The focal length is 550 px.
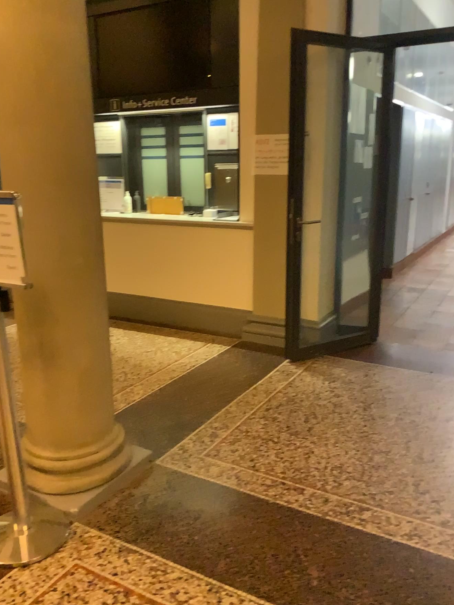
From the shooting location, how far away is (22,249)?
2.14 metres

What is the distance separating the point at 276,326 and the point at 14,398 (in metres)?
2.73

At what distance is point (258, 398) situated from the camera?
3.48 m

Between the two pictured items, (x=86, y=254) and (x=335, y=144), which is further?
(x=335, y=144)

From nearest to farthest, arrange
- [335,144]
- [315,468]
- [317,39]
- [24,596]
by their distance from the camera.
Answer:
[24,596], [315,468], [317,39], [335,144]

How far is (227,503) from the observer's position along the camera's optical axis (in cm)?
239

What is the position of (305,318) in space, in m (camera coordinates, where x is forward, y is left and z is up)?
(4.41, -0.63, -0.13)

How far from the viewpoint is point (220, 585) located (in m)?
1.94

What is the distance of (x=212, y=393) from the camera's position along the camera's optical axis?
3552 millimetres

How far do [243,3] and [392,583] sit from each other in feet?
12.3

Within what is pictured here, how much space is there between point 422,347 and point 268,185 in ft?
5.84

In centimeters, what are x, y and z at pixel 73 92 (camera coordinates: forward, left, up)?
(211, 60, 82)

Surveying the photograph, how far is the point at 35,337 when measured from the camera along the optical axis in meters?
2.27

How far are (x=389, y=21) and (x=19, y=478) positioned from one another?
4.00 meters

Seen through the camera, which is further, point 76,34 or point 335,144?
point 335,144

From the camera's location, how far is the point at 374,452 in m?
2.81

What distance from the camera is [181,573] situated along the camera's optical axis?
1.99 m

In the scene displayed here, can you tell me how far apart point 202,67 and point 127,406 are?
299cm

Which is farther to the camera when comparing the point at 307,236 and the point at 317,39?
the point at 307,236

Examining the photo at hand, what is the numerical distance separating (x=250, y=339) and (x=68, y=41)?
115 inches

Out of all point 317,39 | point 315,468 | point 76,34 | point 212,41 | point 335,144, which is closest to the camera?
point 76,34

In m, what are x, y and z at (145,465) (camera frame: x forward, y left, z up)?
(2.69, 0.40, -0.80)

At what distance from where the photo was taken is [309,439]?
9.69ft
